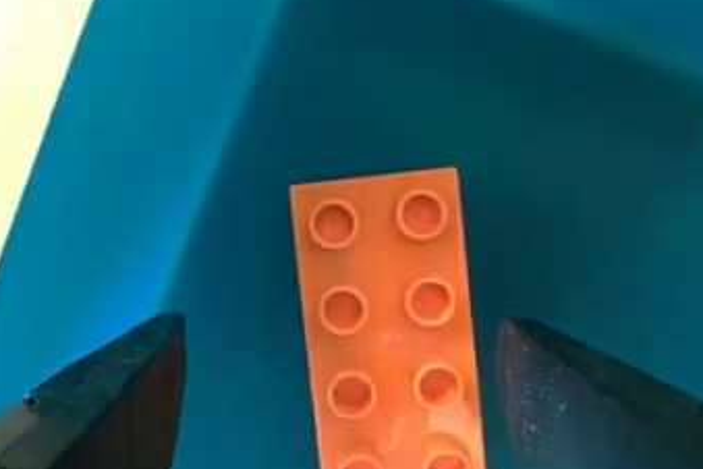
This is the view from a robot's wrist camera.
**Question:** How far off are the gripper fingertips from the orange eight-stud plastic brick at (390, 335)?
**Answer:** Distance is 1 centimetre.

